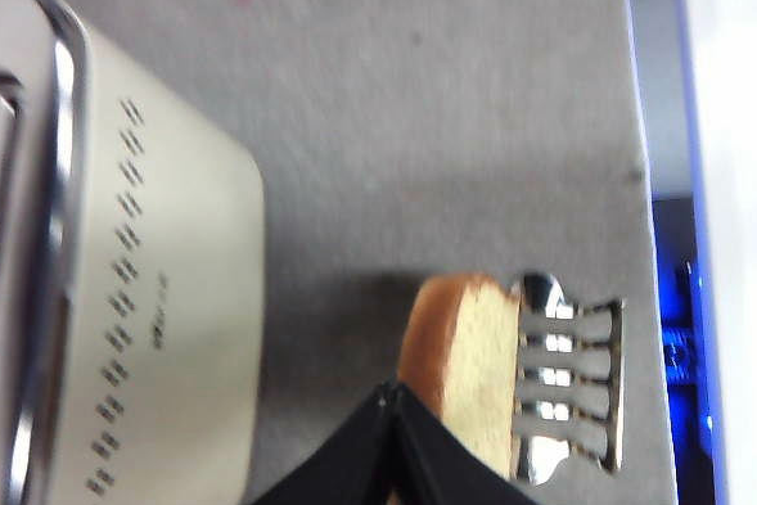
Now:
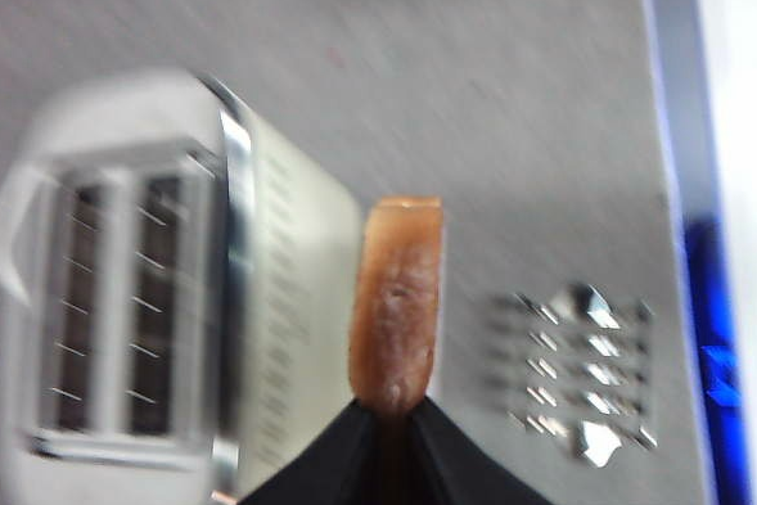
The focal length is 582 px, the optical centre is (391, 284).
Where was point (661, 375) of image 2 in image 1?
[628, 380]
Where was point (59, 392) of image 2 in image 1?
out of view
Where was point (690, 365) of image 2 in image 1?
[661, 367]
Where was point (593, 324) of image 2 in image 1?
[544, 314]
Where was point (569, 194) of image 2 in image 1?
[523, 163]
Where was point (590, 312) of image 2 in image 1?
[544, 302]
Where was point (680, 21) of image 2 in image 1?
out of view
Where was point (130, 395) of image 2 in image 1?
out of view
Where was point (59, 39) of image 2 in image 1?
out of view
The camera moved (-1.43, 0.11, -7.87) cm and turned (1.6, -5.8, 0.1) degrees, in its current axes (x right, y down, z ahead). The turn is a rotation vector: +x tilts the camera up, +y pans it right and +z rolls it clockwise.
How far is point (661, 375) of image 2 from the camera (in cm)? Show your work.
Same point in image 1: (628, 380)
Lens distortion: small
With the camera's turn undone = (628, 380) rotated by (-1.6, 5.8, -0.1) degrees = (702, 401)
Parallax in x = 702 - 661 = 41 px
Pixels from centre = 702 - 391 = 311 px
Depth = (focal length * move right - pixels from centre * move ahead) / parallax = (582 * (-1.43) - 311 * (-7.87)) / 41 = (-832.26 - (-2447.57)) / 41 = 1615.31 / 41 = 39.4 cm
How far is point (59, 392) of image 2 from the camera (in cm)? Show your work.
Same point in image 1: out of view, so can't triangulate
Estimated depth ~ 32.2 cm
